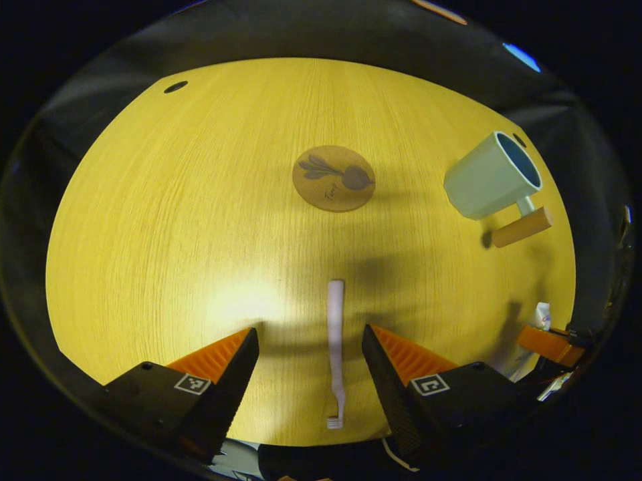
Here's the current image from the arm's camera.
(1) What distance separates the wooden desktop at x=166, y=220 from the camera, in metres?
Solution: 0.162 metres
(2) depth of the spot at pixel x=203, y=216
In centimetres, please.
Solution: 16.7 centimetres
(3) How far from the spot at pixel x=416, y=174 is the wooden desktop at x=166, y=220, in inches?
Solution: 10.1 inches
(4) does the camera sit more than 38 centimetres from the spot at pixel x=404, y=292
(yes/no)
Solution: No
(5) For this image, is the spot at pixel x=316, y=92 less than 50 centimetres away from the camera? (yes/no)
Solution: Yes
